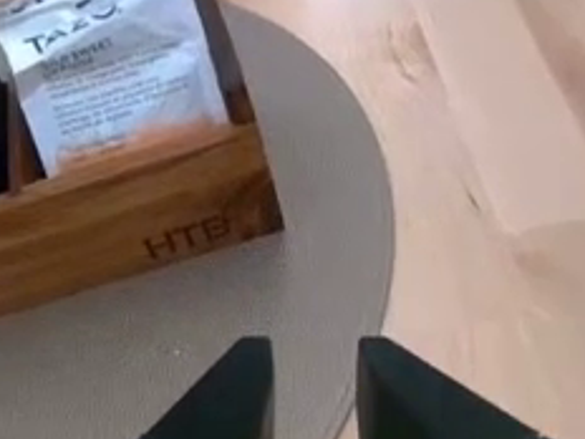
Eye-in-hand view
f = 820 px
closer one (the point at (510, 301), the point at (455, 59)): point at (510, 301)
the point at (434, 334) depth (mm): 255
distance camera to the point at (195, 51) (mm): 271
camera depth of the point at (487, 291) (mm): 263
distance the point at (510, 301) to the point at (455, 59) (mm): 125
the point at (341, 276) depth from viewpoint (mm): 276
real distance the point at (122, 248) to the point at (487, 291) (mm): 123
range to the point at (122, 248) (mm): 280
